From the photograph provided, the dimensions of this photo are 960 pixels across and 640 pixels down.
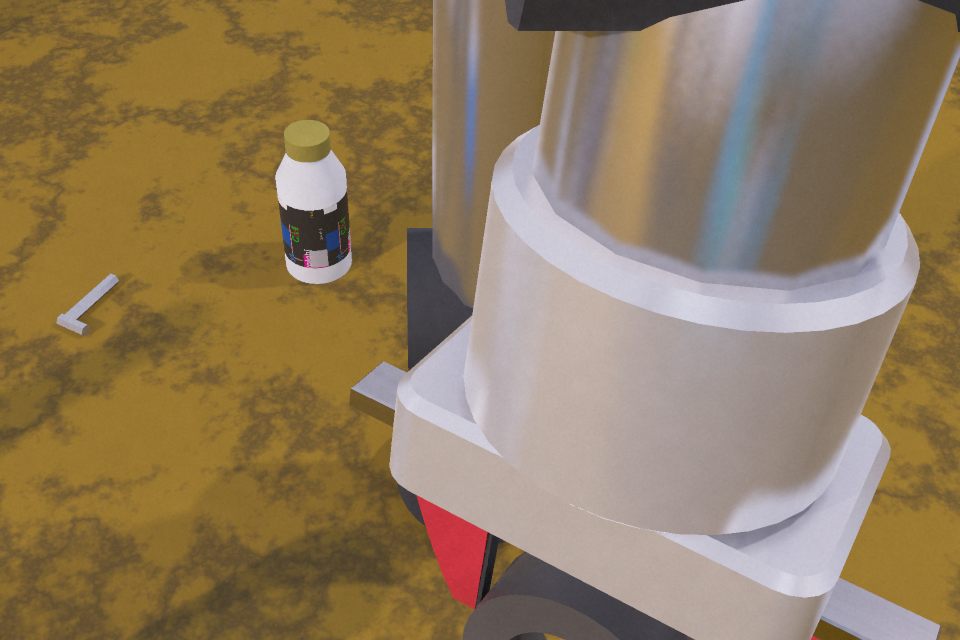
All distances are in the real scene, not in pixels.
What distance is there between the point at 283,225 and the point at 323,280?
0.164ft

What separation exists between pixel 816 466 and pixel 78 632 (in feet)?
1.684

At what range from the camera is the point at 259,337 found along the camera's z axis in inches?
29.78

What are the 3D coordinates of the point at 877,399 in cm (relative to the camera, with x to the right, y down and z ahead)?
(26.2, 5.2, 73.4)

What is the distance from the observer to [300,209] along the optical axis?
748mm

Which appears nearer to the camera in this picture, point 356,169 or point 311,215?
point 311,215

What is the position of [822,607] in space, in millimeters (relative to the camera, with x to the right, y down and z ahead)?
(58, 49, 189)

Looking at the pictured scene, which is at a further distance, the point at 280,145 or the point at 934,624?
the point at 280,145

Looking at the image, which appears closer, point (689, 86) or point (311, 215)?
point (689, 86)

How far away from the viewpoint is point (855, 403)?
0.183 m

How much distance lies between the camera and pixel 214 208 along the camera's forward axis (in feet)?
2.793

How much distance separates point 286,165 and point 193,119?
23.3cm

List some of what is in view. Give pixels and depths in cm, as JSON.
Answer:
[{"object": "bottle", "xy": [313, 205], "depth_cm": 74.5}]

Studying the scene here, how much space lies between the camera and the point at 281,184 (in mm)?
745

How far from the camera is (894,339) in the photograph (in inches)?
30.46

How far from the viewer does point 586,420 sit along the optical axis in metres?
0.177

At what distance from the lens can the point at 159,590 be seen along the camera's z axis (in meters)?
0.617

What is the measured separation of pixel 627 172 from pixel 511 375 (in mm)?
43
